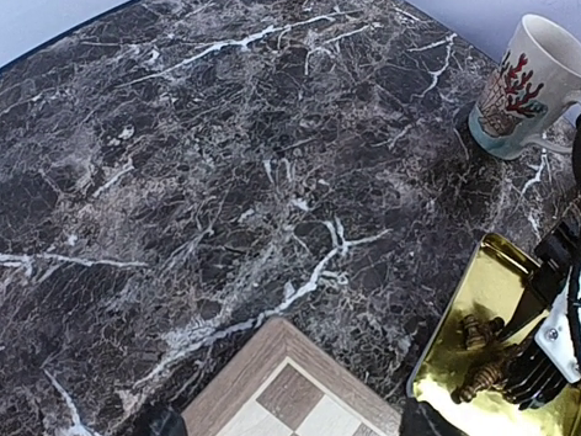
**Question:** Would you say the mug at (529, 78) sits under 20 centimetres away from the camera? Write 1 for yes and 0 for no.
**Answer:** 0

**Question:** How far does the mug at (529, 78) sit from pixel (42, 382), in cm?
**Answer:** ~46.3 centimetres

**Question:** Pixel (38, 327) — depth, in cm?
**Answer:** I'd estimate 25.4 centimetres.

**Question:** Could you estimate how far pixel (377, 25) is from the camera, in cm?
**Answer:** About 50.2 centimetres from the camera.

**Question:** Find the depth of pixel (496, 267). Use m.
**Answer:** Close to 0.347 metres.

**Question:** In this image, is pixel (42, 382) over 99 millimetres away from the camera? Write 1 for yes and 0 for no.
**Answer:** 1

